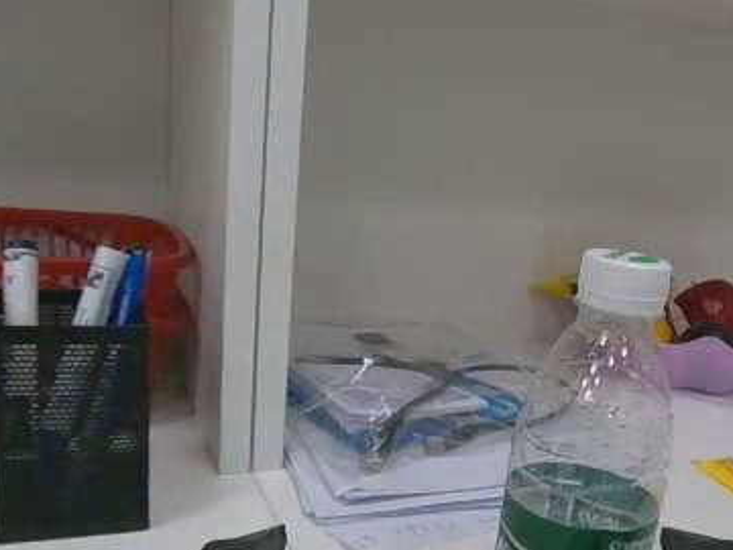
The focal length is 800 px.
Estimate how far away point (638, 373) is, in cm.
28.5
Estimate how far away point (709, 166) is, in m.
0.854
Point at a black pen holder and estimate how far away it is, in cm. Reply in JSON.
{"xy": [68, 396], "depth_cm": 36.9}
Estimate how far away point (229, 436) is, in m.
0.463
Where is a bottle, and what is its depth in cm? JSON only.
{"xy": [593, 436], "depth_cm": 28.5}
